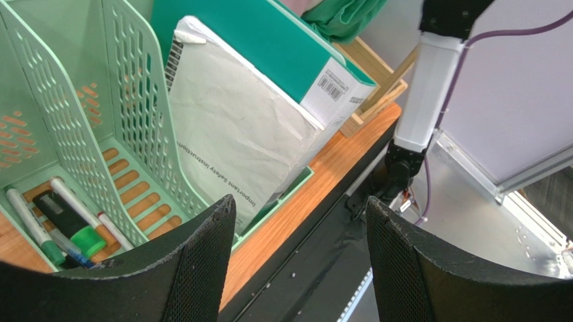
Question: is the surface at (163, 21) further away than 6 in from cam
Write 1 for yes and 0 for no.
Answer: 1

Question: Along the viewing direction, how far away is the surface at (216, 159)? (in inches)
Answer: 16.5 in

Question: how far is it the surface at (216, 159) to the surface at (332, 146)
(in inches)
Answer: 12.4 in

